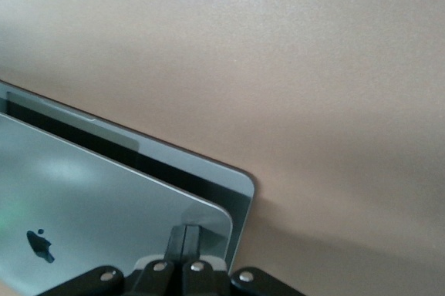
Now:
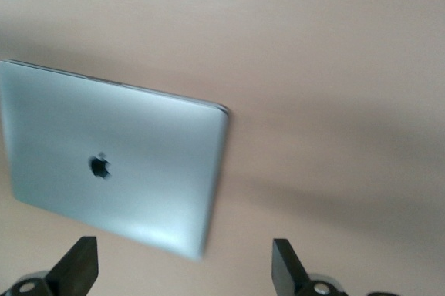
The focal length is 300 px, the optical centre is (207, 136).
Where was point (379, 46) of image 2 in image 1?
out of view
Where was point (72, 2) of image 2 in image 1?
out of view
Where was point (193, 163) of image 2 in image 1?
hidden
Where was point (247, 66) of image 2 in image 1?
[294, 108]
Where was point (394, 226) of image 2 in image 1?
out of view
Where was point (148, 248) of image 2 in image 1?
out of view
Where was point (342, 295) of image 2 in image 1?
on the gripper
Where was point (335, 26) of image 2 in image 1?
out of view
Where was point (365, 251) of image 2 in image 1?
out of view
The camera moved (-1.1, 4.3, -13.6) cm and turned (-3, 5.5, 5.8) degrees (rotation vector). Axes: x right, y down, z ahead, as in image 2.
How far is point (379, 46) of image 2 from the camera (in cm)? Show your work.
In image 1: out of view, so can't triangulate
Depth by eye ≈ 27.3 cm
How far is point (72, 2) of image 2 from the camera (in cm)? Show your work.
In image 1: out of view, so can't triangulate
Depth by eye ≈ 34.0 cm
